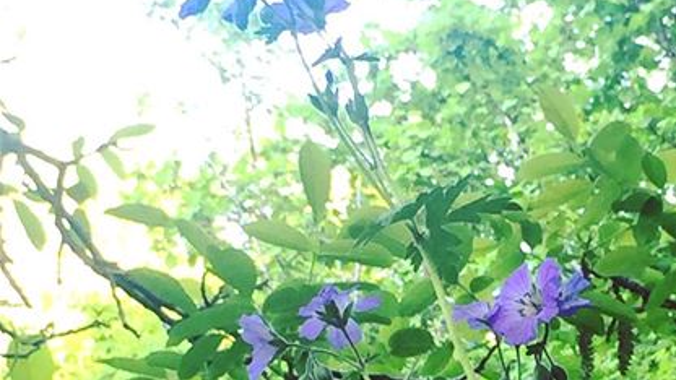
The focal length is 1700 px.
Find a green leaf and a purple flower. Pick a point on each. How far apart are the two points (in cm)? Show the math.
Green leaf: at (316, 176), depth ≈ 81.4 cm
Purple flower: at (527, 302), depth ≈ 80.6 cm
Offset in the image plane ≈ 11.8 cm
Depth offset = 81.4 − 80.6 = 0.8 cm
Straight-line distance = √(offset in the image plane² + depth offset²) = √(11.8² + 0.8²) = 11.8 cm
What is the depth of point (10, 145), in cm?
87.9
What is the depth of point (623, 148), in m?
0.827
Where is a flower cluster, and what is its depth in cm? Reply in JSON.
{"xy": [314, 323], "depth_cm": 80.4}
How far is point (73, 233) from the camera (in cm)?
90.6
